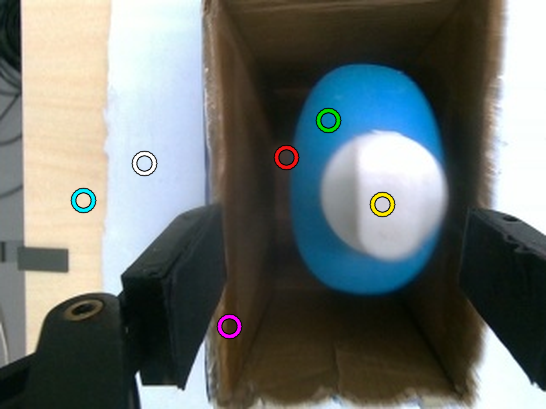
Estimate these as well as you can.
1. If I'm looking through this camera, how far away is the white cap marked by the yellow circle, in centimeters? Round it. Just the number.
10
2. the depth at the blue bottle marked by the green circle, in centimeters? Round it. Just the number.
12
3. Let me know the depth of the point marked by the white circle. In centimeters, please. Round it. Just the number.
31
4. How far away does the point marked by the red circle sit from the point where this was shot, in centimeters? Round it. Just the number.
29
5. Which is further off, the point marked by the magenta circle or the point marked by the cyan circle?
point marked by the cyan circle
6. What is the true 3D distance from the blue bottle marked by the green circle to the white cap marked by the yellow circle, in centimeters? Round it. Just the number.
4
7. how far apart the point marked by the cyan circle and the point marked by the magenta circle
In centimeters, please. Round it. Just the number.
25
